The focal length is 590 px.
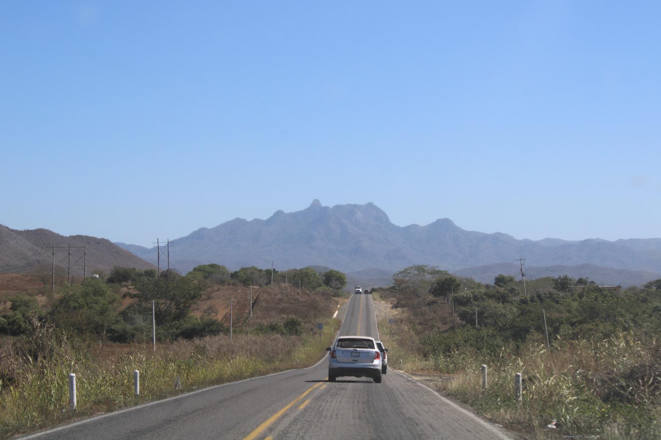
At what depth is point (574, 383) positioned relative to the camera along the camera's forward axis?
1395cm

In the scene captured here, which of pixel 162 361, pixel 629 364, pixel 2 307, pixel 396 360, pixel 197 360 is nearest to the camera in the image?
pixel 629 364

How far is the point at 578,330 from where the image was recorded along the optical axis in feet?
99.8

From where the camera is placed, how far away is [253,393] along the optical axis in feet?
51.8

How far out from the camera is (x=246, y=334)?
53.8 meters

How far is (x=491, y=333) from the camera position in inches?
1607

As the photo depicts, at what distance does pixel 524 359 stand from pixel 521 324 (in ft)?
119

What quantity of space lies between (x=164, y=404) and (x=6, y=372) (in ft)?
13.8

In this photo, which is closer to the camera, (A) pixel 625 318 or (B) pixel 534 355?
(B) pixel 534 355

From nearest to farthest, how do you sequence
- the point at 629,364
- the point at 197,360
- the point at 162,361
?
the point at 629,364 → the point at 162,361 → the point at 197,360

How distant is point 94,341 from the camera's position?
19.6m

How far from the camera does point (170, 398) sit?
589 inches

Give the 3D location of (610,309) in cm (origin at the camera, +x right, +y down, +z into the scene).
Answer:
(1940, 622, 4053)

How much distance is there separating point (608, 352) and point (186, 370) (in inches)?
540

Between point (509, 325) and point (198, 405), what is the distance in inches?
1926

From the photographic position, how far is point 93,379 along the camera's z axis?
15.2m

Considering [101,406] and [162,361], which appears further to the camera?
[162,361]

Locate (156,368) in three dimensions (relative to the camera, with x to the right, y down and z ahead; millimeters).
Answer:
(-5742, 4898, 19312)

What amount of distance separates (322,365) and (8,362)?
112ft

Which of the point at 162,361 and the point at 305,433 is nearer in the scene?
the point at 305,433

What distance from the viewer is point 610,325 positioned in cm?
2581

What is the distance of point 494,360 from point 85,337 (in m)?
16.0

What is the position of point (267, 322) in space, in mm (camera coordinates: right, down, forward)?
(-8209, 13520, 76812)
